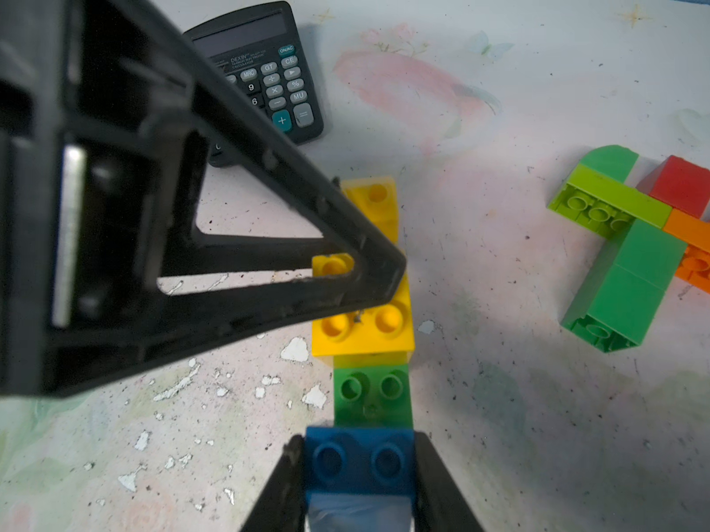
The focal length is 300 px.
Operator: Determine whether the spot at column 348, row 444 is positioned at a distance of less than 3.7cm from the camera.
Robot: No
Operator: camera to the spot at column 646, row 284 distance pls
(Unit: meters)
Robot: About 0.189m from the camera.
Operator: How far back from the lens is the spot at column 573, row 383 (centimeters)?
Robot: Somewhere near 20.1cm.
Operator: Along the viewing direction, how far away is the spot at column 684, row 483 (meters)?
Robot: I'd say 0.175m.
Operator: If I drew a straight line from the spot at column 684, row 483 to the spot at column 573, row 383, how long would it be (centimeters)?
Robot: They're about 7.2cm apart.
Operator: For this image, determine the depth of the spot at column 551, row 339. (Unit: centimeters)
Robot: Somewhere near 21.3cm.
